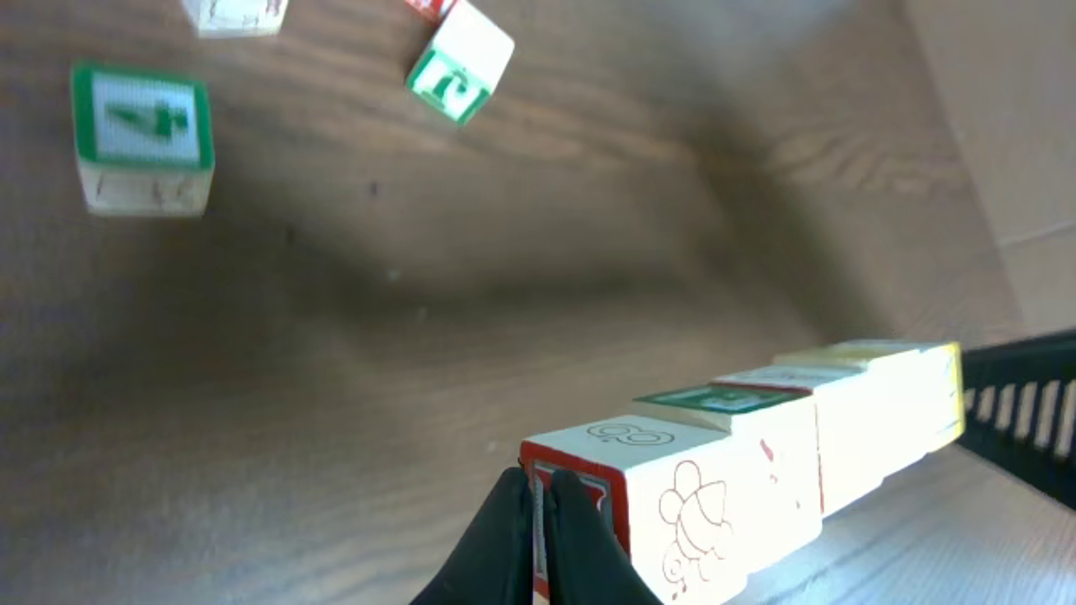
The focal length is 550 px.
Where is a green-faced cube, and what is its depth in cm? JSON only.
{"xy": [143, 128], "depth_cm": 14.3}
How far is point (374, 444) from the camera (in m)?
0.189
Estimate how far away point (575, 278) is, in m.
0.263
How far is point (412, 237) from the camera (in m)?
0.217
